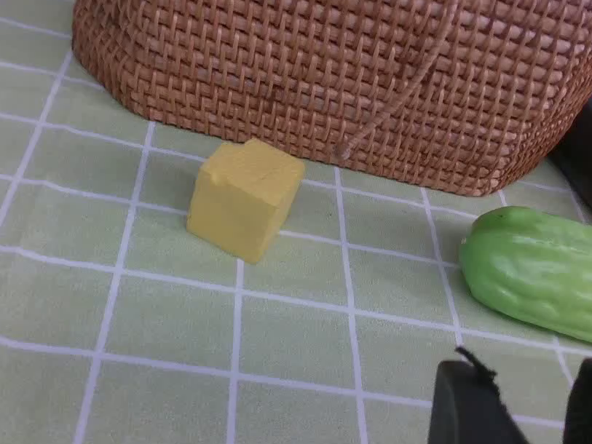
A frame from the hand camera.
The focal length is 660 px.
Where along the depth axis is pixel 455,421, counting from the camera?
About 0.095 meters from the camera.
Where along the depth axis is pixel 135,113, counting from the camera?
About 0.316 meters from the camera.
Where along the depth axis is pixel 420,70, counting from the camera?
About 0.281 meters from the camera.
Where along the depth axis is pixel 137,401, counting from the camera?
About 0.211 meters from the camera.
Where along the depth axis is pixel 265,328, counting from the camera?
About 0.252 meters from the camera.
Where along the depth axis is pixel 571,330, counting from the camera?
About 0.284 meters from the camera.
